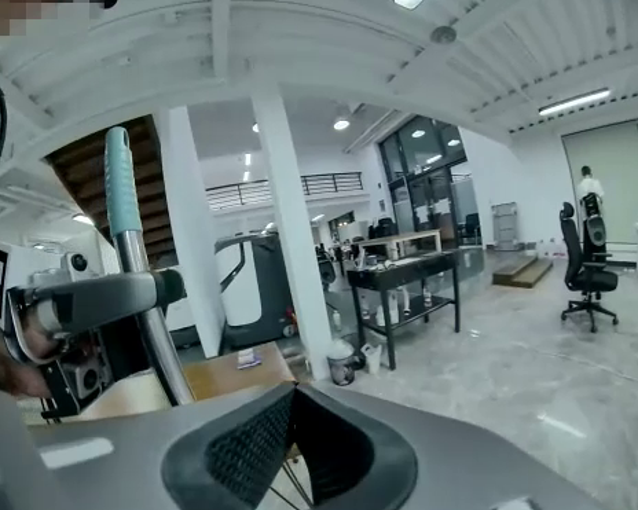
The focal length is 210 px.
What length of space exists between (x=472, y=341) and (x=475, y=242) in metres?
4.82

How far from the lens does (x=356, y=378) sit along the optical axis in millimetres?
1554

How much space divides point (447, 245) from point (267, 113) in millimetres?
6375

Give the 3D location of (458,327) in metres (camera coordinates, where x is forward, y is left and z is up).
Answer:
(1.905, -1.480, -0.721)

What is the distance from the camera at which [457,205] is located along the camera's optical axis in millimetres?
5631

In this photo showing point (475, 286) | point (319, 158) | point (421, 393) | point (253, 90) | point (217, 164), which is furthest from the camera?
point (319, 158)

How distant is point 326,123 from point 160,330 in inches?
318.00

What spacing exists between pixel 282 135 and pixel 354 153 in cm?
752.0

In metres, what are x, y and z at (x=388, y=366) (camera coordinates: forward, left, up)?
(1.644, -0.632, -0.964)

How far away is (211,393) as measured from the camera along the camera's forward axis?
1.745 ft

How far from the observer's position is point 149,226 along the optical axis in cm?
241.9

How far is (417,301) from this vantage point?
2053mm

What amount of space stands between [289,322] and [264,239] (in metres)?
0.83

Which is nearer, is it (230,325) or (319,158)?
(230,325)

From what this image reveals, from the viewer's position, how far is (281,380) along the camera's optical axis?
0.59 m

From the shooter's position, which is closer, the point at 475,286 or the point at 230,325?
the point at 230,325

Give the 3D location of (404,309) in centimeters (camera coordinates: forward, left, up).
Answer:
(184.2, -81.0, -49.8)

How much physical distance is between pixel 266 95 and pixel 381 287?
182.6cm

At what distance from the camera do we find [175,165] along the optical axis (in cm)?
152.7

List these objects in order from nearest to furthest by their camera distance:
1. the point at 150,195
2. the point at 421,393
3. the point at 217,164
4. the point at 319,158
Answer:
the point at 421,393, the point at 150,195, the point at 217,164, the point at 319,158

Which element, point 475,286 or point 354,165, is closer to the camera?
point 475,286

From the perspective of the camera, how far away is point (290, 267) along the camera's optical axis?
1.61 m

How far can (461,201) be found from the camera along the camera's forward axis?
5.52 meters
